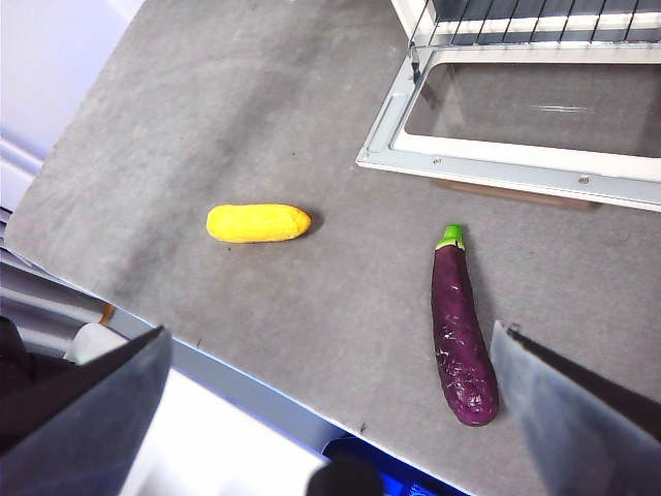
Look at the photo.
Question: Could you estimate how far the eggplant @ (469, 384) is from the fingertips of the gripper? I need it in centimeters.
Answer: 24 cm

